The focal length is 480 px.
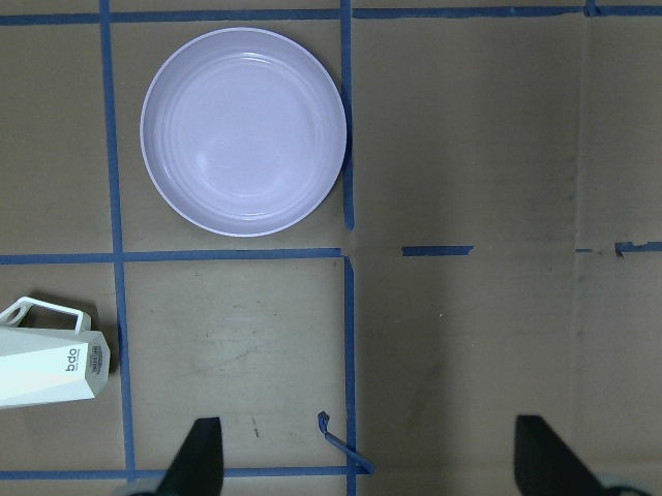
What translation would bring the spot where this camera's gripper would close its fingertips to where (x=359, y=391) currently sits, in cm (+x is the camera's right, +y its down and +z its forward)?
(1.4, 9.6, 35.2)

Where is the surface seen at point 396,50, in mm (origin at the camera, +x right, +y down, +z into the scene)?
(61, -198, 478)

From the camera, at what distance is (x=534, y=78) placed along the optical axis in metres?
0.483

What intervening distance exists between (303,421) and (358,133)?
0.309 m

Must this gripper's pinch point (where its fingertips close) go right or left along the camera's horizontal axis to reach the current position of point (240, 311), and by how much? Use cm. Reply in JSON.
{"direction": "left", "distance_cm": 11.2}

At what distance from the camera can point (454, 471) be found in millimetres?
522

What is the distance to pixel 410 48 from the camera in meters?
0.478

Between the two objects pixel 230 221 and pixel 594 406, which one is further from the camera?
pixel 594 406

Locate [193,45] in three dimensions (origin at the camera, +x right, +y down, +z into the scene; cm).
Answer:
(-13.5, -19.3, 45.7)

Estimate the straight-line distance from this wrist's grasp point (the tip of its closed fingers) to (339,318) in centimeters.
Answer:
34.4

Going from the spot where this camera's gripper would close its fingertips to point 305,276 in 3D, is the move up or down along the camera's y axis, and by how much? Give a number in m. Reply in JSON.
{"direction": "up", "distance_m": 0.028}

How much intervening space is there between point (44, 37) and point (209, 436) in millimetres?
500

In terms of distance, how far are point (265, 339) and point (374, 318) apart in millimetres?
118

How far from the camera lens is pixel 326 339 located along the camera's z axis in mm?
506

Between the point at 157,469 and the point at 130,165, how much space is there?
0.327 m

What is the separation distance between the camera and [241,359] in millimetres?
508

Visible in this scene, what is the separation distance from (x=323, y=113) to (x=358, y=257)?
0.493 feet

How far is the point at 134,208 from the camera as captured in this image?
1.611 ft

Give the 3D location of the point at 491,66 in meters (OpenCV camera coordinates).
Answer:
(0.157, -0.182, 0.481)

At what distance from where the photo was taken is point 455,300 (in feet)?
1.653

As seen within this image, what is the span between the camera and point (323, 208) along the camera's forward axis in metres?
0.492

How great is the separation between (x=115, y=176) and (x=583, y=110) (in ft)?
1.583

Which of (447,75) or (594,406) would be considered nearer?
(447,75)

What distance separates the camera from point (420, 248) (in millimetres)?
498
